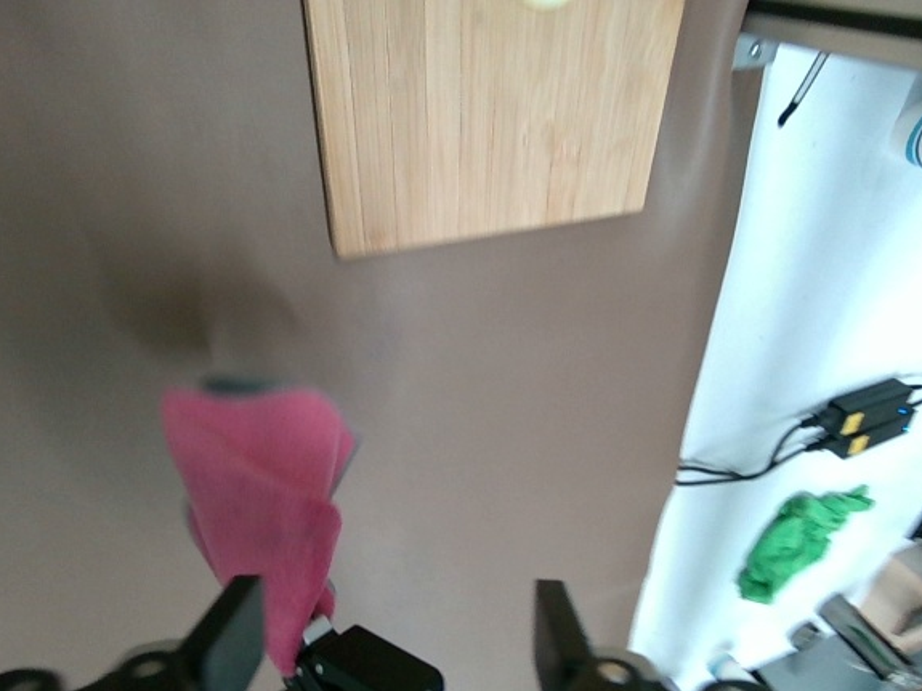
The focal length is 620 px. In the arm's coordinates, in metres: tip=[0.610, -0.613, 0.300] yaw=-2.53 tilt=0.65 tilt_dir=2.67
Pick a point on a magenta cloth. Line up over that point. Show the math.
Magenta cloth: pixel (260, 460)
Where the gripper would land: (256, 221)
Gap right in the picture ≈ -0.028 m
Gap up in the picture ≈ -0.060 m
Picture right, in the arm's axes = (cos(yaw), sin(yaw)) = (cos(-2.53), sin(-2.53)) = (-0.819, -0.574)
Picture up, in the arm's axes = (-sin(yaw), cos(yaw)) = (0.574, -0.819)
Move = gap right × picture right + gap up × picture up = -0.028 × (-0.819, -0.574) + (-0.060) × (0.574, -0.819) = (-0.012, 0.065) m
Goal = tip + move = (0.610, -0.613) + (-0.012, 0.065) = (0.598, -0.548) m
Distance to move = √((-0.012)² + 0.065²) = 0.066 m
Lined up before the move (within 0.02 m)? 0.066 ≥ 0.02, so no
